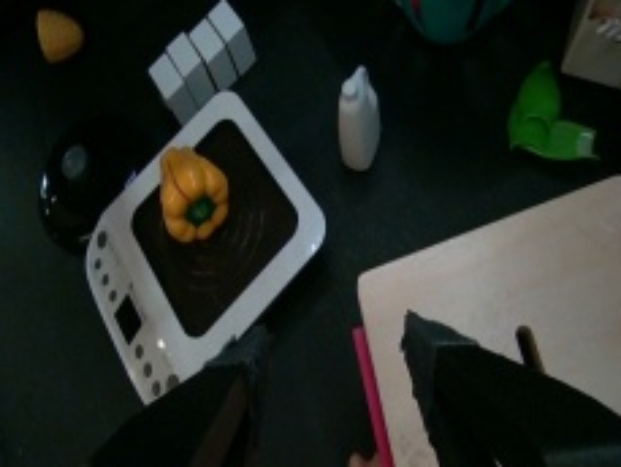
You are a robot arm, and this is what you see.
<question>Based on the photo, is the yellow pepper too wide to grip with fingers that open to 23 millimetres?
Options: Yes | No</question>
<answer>Yes</answer>
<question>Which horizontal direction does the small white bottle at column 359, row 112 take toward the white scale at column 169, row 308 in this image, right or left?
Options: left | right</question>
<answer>left</answer>
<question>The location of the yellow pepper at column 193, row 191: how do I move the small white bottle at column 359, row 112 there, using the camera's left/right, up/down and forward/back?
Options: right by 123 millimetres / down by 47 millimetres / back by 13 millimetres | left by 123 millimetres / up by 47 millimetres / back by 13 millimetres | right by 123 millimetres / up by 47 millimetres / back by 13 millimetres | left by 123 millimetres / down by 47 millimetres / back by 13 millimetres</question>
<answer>left by 123 millimetres / down by 47 millimetres / back by 13 millimetres</answer>
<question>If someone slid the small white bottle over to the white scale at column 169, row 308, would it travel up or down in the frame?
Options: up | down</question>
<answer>down</answer>
